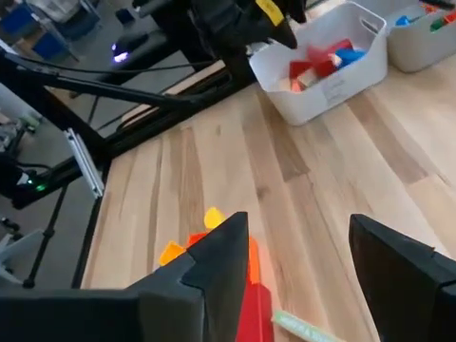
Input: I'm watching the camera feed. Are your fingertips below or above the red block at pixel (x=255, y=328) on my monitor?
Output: above
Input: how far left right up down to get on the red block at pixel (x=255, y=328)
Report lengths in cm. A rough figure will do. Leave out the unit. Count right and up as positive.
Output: -3, -19
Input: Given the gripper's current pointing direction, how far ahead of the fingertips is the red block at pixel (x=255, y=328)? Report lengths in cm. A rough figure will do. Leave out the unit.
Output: 13
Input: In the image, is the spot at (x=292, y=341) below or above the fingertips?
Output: below
